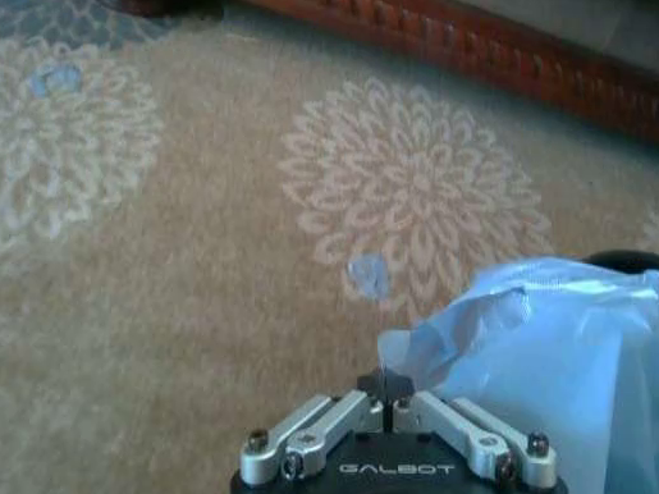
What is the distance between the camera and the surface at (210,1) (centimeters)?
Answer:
About 83.3 centimeters.
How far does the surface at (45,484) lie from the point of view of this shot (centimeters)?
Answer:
35.7 centimeters, roughly.
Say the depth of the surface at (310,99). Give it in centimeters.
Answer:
Depth: 72.5 centimeters.
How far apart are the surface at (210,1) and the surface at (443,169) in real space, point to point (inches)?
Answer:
About 20.4 inches.
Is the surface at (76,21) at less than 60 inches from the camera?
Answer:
Yep
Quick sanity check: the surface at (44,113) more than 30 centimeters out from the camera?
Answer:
Yep
